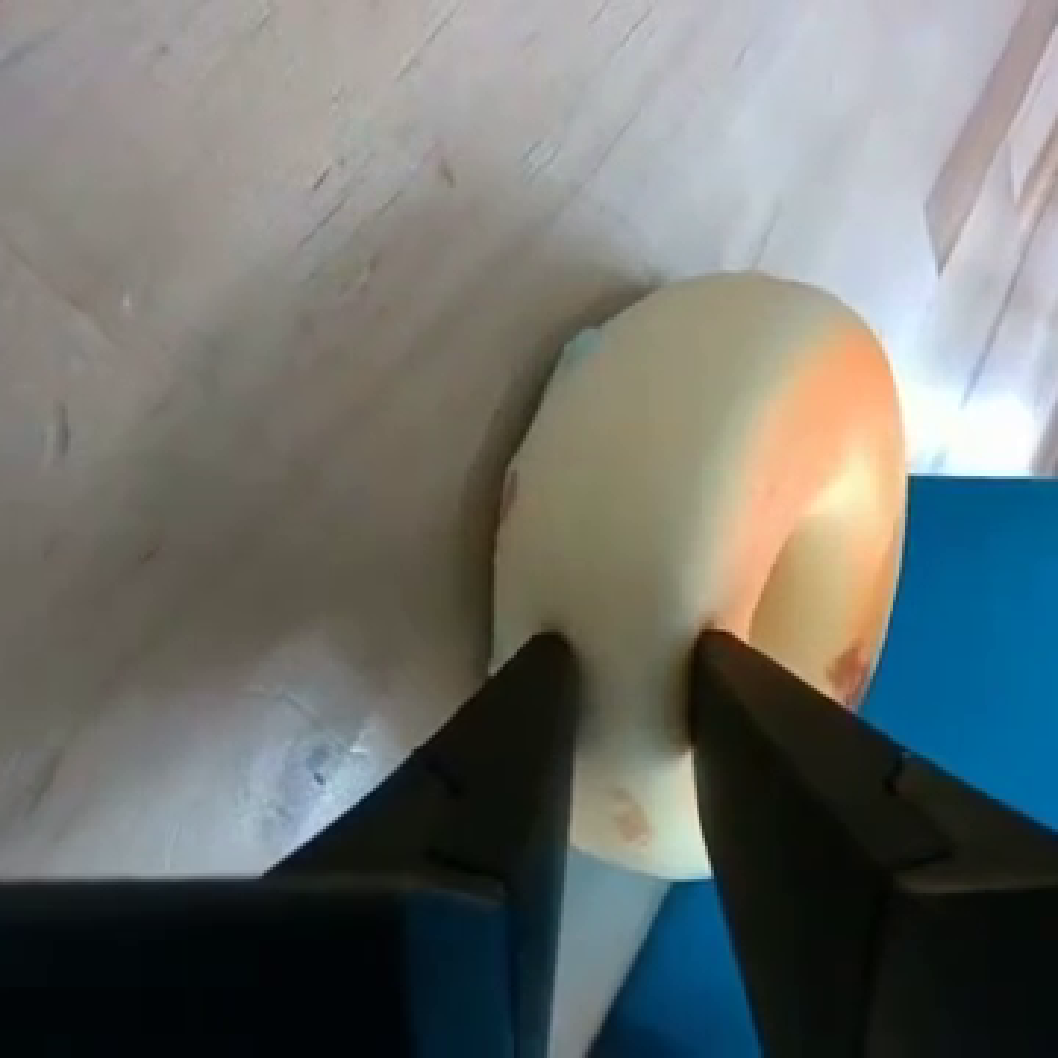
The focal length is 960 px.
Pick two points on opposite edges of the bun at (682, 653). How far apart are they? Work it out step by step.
Actual size ~ 6.9 cm
Edges: (650, 878), (737, 273)
Size in pixels = sqrt((737 - 650)**2 + (878 - 273)**2) = 611 px
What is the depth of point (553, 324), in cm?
11.0
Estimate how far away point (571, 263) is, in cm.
11.1
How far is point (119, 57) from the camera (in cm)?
6.8
